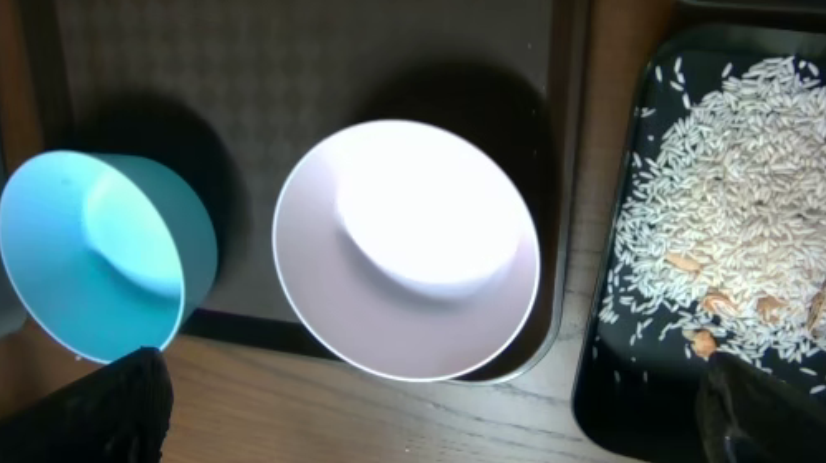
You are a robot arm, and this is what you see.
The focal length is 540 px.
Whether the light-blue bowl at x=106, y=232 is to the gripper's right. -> No.
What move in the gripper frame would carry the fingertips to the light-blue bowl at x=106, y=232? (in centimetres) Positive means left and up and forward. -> +19.9, -8.2, +21.9
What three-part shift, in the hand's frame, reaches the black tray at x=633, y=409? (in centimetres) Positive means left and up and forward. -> -10.1, -13.2, +12.8
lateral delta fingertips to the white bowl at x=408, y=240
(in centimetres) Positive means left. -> +1.1
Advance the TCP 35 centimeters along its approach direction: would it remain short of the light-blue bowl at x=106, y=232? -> No.
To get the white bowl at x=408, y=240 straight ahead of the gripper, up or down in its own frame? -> down
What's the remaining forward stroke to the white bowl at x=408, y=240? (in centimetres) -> 16.9
